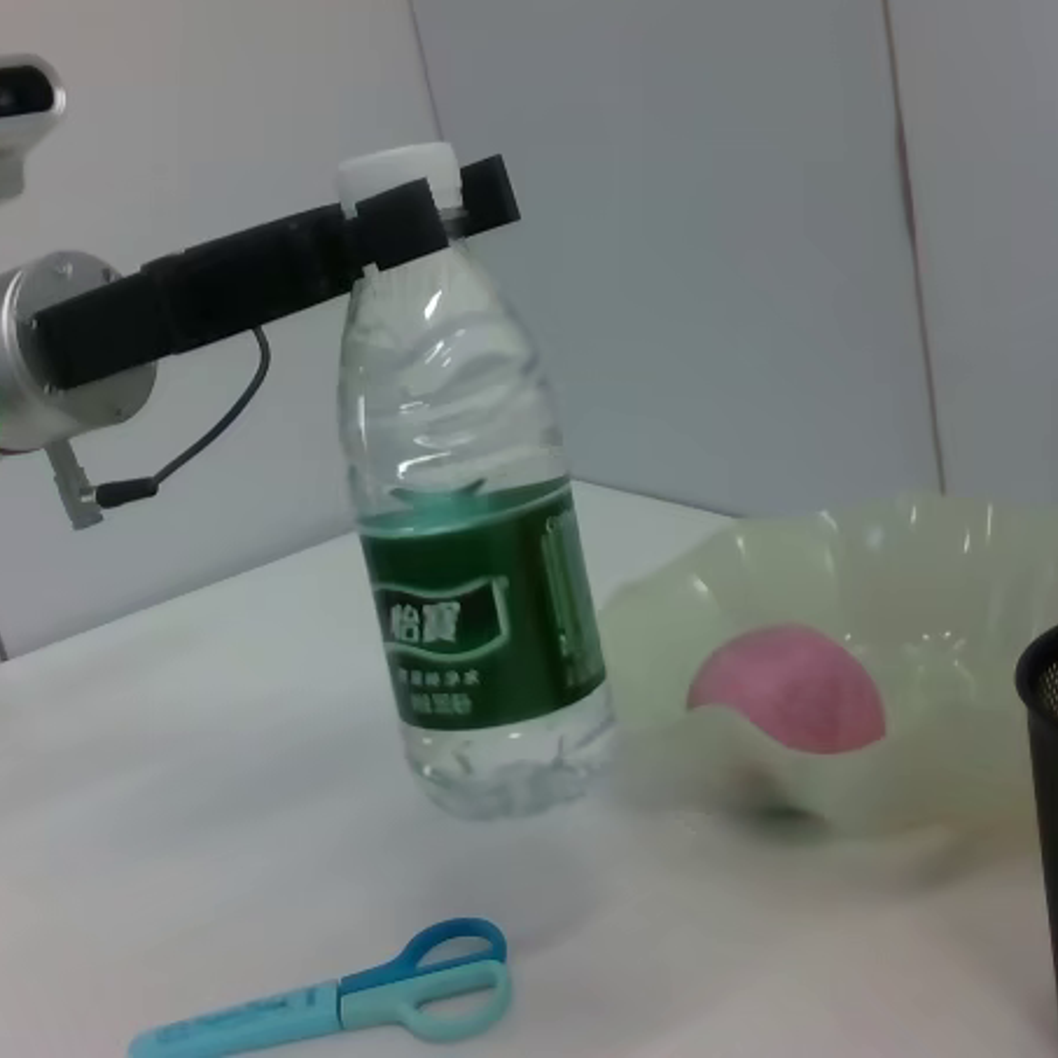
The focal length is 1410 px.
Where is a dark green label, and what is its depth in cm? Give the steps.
Pixel: (477, 573)
Edges: (461, 493), (507, 722)
Size in pixels = sqrt((507 - 461)^2 + (722 - 493)^2) = 234 px
True size: about 6.2 cm
Depth = focal length * true size / size in pixels = 1410 * 6.2 / 234 = 37.4 cm
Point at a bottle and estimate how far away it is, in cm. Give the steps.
Pixel: (456, 468)
Edges: (415, 261), (525, 812)
Size in pixels = sqrt((525 - 415)^2 + (812 - 261)^2) = 562 px
True size: about 14.8 cm
Depth = focal length * true size / size in pixels = 1410 * 14.8 / 562 = 37.1 cm
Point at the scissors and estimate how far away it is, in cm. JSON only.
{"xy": [391, 993], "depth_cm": 43.5}
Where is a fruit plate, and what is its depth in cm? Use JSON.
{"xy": [935, 589], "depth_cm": 58.3}
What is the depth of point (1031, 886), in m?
0.432
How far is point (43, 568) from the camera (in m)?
0.868
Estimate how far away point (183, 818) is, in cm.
60.1
